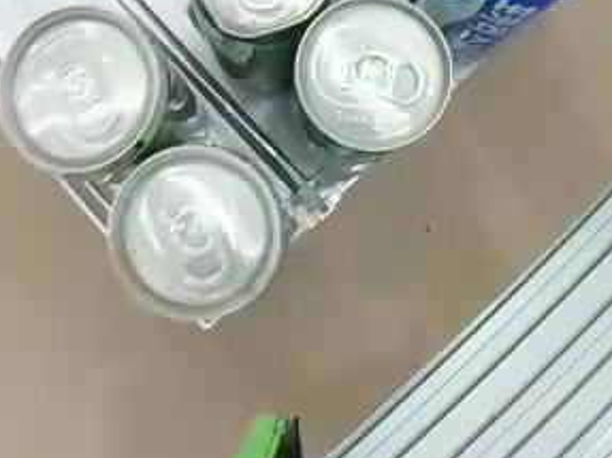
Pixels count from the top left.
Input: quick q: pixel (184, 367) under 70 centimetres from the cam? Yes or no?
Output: Yes
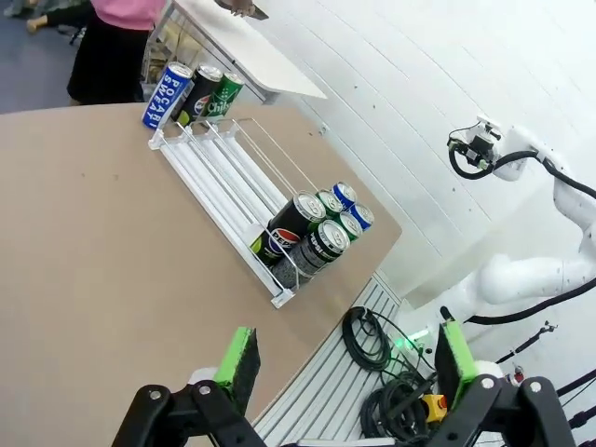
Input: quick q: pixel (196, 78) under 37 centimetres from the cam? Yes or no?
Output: No
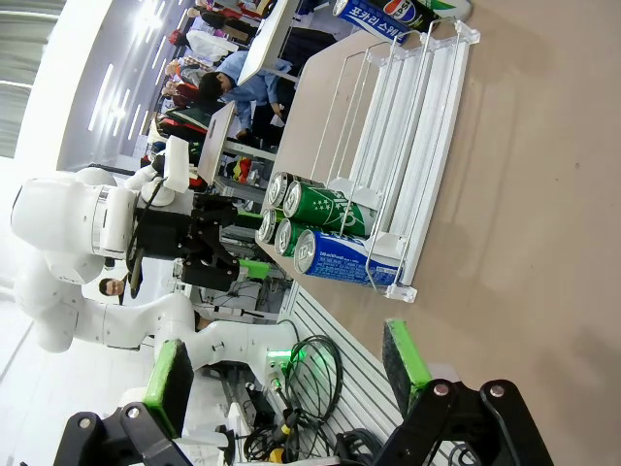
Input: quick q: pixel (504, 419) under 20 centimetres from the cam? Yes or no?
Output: Yes
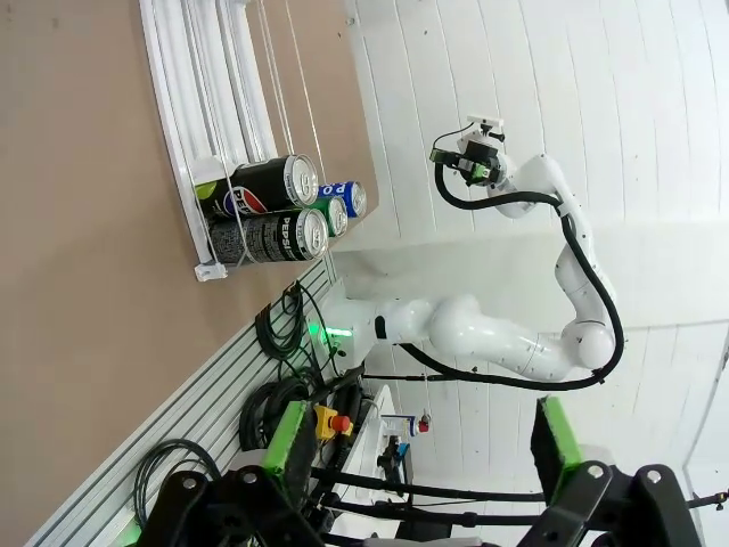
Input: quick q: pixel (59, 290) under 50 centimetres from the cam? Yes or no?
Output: Yes
